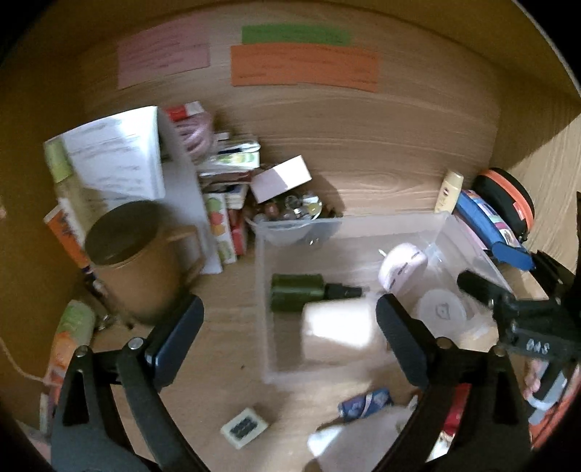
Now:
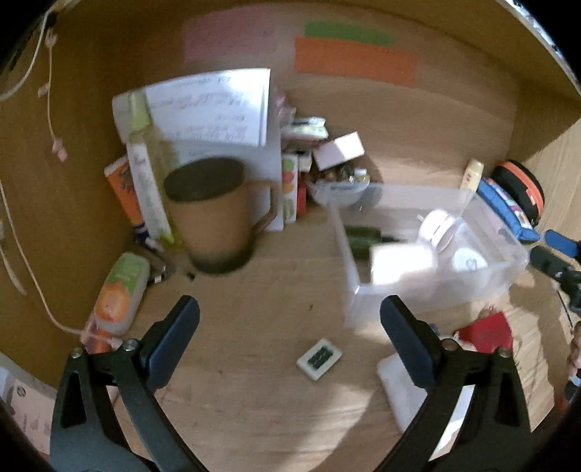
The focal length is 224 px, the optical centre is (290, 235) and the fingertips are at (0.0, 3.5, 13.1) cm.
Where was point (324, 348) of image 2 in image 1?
[248, 419]
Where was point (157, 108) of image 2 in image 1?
[73, 156]
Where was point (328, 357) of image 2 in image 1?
[252, 428]
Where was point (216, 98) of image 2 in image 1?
[113, 146]
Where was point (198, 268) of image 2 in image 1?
[135, 318]
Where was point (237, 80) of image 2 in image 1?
[127, 124]
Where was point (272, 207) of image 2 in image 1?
[202, 253]
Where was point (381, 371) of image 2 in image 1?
[311, 444]
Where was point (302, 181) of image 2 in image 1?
[238, 218]
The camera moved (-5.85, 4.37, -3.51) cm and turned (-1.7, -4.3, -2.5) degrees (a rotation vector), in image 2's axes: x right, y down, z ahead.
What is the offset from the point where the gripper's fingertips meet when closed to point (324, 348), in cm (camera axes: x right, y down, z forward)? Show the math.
Match in image 1: (248, 419)
Lens distortion: too large to triangulate
Depth by eye ≈ 17.4 cm
Right of the camera ≈ 2.9 cm
Down from the camera ≈ 9.7 cm
Offset = (right, down, depth) − fingertips = (2.9, 9.7, 17.4) − (0.0, 3.5, 13.1) = (2.9, 6.2, 4.3) cm
Between the fingers? no
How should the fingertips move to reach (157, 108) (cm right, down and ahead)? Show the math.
Match in image 1: (73, 156)
Lens distortion: too large to triangulate
Depth by eye ≈ 17.6 cm
Right of the camera ≈ -14.0 cm
Down from the camera ≈ -13.4 cm
Offset = (right, down, depth) − fingertips = (-14.0, -13.4, 17.6) − (0.0, 3.5, 13.1) = (-14.0, -16.9, 4.5) cm
Between the fingers? no
